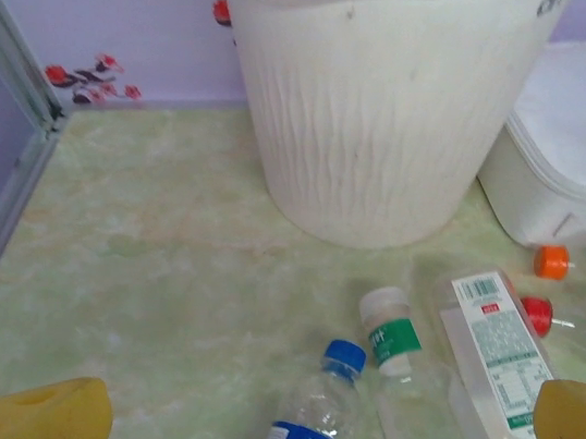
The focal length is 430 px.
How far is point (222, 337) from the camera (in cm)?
36.6
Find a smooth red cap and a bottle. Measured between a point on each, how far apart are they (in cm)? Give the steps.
Smooth red cap: pixel (539, 308), depth ≈ 33.4 cm
Bottle: pixel (329, 430), depth ≈ 27.3 cm
Gap in the image plane ≈ 18.0 cm
Depth gap = 33.4 - 27.3 = 6.1 cm
Straight-line distance = √(gap in the image plane² + depth gap²) = √(18.0² + 6.1²) = 19.0 cm
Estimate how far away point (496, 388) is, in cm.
28.0
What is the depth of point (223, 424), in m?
0.33
